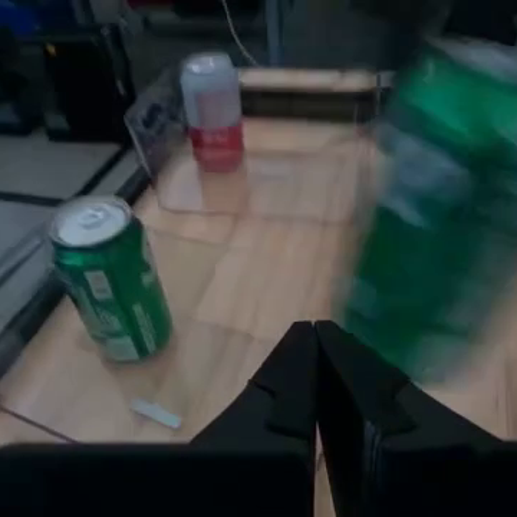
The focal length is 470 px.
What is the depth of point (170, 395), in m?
0.35
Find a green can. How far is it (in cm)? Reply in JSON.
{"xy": [104, 256], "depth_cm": 29.5}
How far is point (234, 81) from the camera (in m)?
0.52
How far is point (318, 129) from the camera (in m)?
0.65
